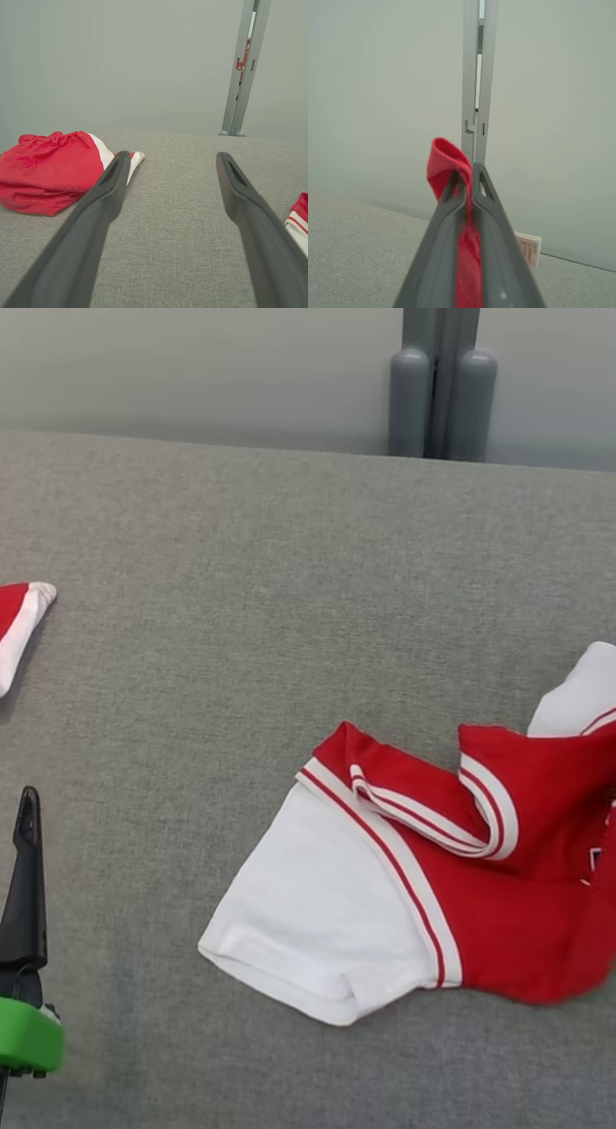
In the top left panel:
Operator: For the surface at column 230, row 204 and the surface at column 152, row 33, which is farther from the camera?
1) the surface at column 230, row 204
2) the surface at column 152, row 33
Robot: 2
Operator: Along the viewing direction, how far away is the surface at column 200, row 290?
1) 83 mm
2) 190 mm
3) 55 mm
4) 125 mm
Robot: 2
Operator: distance from camera to the surface at column 102, row 34?
1) 652 mm
2) 144 mm
3) 307 mm
Robot: 1
Operator: For the surface at column 181, row 184 and the surface at column 77, row 51, whose distance to the camera is larger?
1) the surface at column 77, row 51
2) the surface at column 181, row 184
Robot: 1
Operator: What is the depth value of the surface at column 227, row 24?
1) 598 mm
2) 331 mm
Robot: 1
Operator: In the actual world, the surface at column 200, row 290 is how far from the surface at column 227, row 24?
1) 683 mm
2) 169 mm
3) 429 mm
4) 269 mm
Robot: 1
